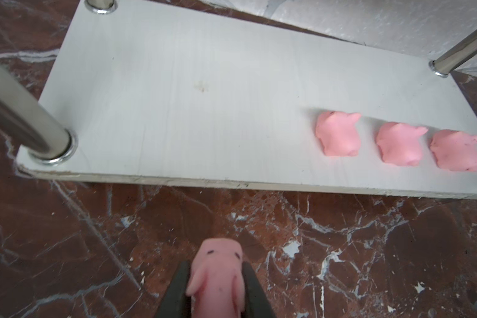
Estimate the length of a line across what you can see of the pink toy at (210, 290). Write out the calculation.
Physical size ≈ 2.1 cm
Opposite edges: (186, 290), (244, 290)
Apparent size = 244 − 186 = 58 px
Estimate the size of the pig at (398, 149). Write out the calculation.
Physical size ≈ 3.8 cm
Opposite edges: (396, 164), (403, 123)
Apparent size = √((403 − 396)² + (164 − 123)²) = 42 px
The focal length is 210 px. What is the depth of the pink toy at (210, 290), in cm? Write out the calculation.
Distance from the camera = focal length × physical size / apparent size = 210 × 2.1 / 58 = 7.6 cm
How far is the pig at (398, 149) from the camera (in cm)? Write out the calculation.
Distance from the camera = focal length × physical size / apparent size = 210 × 3.8 / 42 = 19.0 cm
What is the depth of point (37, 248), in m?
0.181
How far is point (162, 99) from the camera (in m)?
0.189
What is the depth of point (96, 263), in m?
0.185
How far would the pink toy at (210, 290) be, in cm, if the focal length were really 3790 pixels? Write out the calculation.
Distance from the camera = focal length × physical size / apparent size = 3790 × 2.1 / 58 = 137.2 cm
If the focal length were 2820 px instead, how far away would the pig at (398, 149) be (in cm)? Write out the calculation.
Distance from the camera = focal length × physical size / apparent size = 2820 × 3.8 / 42 = 255.1 cm
